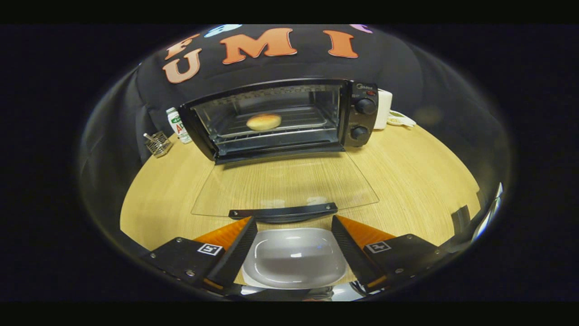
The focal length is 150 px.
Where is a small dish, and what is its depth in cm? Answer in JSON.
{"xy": [400, 118], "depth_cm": 44.1}
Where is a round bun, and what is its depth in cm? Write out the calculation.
Location: (263, 121)
Edges: (246, 122), (281, 122)
Size in pixels = 281 - 246 = 35 px
Real size ~ 6.9 cm
Distance from the camera = focal length * real size / size in pixels = 150 * 6.9 / 35 = 29.6 cm
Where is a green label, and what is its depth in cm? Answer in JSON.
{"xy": [177, 124], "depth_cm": 42.4}
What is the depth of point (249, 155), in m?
0.306
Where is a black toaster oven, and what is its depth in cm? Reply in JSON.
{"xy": [358, 117], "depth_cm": 24.2}
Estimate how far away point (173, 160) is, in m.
0.403
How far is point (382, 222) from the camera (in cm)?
19.1
